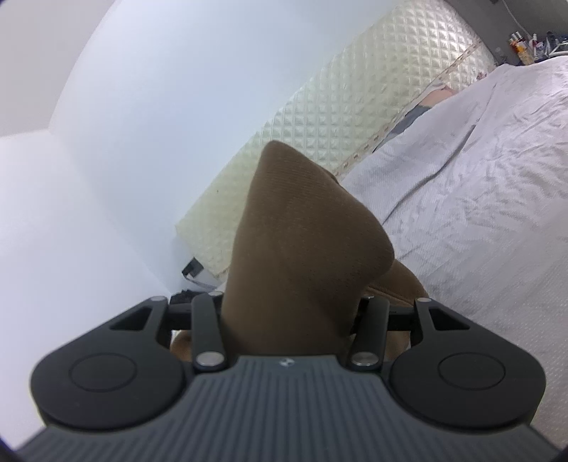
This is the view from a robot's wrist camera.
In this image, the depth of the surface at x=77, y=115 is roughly 1.07 metres.
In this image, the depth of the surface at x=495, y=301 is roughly 0.24 metres.
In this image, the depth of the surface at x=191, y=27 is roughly 0.99 metres.
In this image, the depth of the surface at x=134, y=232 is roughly 1.41 metres.
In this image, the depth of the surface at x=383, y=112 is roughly 0.92 metres.
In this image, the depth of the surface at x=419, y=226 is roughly 0.53 metres.
